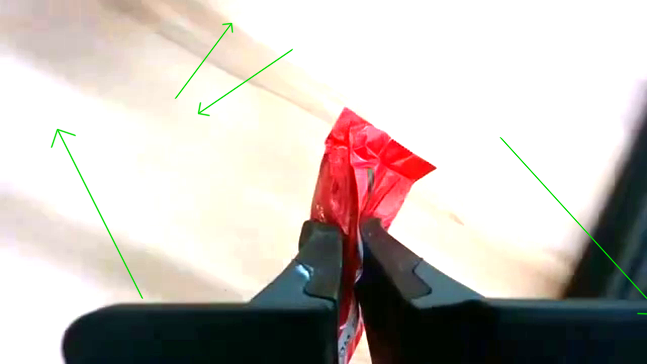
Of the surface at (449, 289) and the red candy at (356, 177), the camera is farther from the red candy at (356, 177).
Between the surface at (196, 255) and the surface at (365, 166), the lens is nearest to the surface at (365, 166).
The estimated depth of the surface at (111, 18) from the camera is 126 millimeters.
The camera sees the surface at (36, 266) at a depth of 124 millimeters.
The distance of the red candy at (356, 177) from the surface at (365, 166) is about 5 millimeters.
